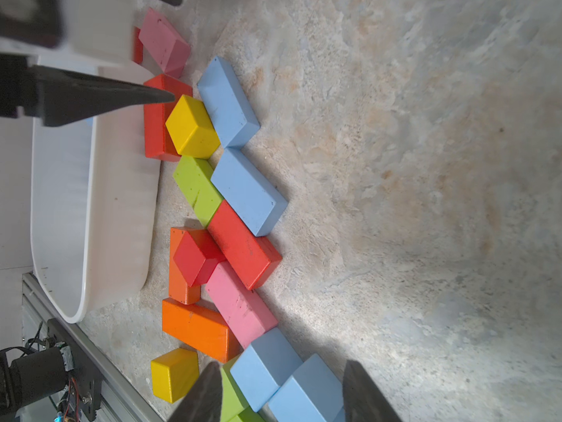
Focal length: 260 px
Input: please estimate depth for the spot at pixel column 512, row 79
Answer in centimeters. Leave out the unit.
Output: 11.7
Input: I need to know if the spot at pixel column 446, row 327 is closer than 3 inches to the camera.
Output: no
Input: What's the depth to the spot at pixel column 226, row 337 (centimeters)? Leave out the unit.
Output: 20.1
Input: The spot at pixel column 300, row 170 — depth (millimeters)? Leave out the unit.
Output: 179
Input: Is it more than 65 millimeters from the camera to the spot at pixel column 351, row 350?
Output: yes
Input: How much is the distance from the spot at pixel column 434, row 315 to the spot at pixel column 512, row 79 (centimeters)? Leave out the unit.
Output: 10.7
